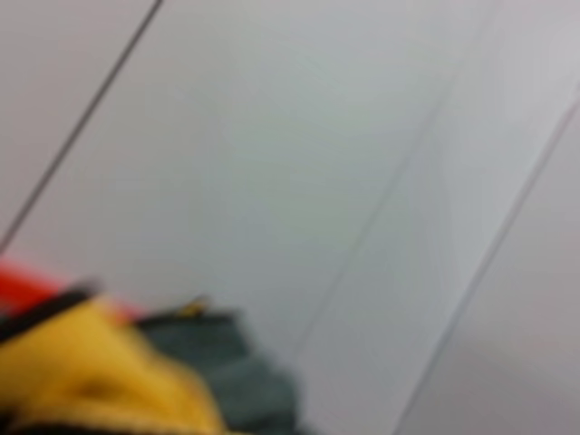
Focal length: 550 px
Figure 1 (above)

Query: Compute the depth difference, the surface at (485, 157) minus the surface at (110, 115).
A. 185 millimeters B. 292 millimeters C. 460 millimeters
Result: C
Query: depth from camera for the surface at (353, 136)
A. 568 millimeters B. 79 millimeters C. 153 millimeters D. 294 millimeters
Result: A
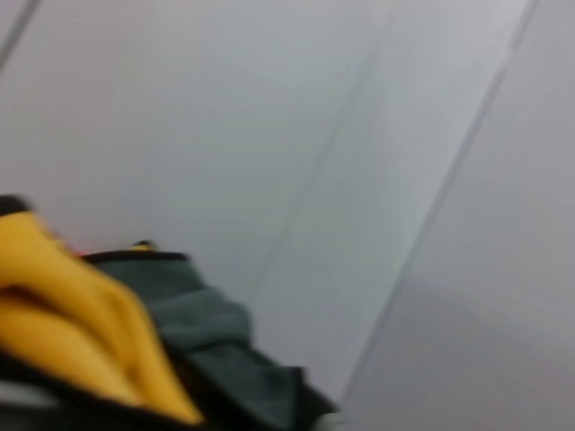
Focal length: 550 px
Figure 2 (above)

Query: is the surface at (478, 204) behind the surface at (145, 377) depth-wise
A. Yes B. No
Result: A
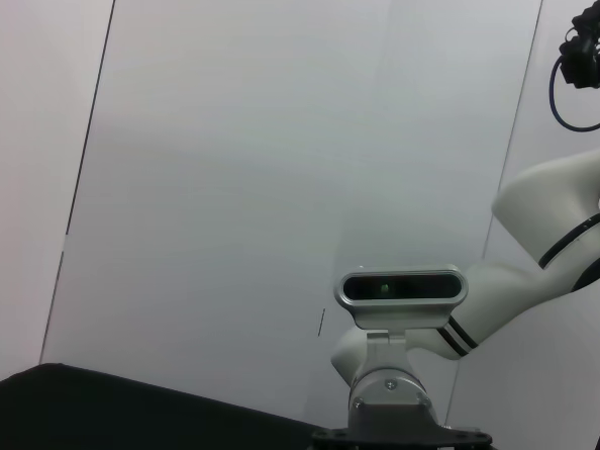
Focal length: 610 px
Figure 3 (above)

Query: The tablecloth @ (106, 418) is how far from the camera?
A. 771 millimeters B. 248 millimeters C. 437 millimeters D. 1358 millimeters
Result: A
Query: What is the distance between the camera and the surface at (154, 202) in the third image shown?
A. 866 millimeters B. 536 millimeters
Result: A
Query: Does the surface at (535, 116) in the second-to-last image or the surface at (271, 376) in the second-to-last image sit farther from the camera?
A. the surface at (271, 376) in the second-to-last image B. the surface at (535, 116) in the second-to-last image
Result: B
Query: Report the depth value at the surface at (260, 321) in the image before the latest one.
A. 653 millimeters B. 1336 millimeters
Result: A
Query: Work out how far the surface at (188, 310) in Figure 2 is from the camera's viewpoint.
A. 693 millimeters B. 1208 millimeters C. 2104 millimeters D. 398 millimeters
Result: D
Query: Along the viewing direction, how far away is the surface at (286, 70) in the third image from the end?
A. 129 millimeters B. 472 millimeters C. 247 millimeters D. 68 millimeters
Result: B
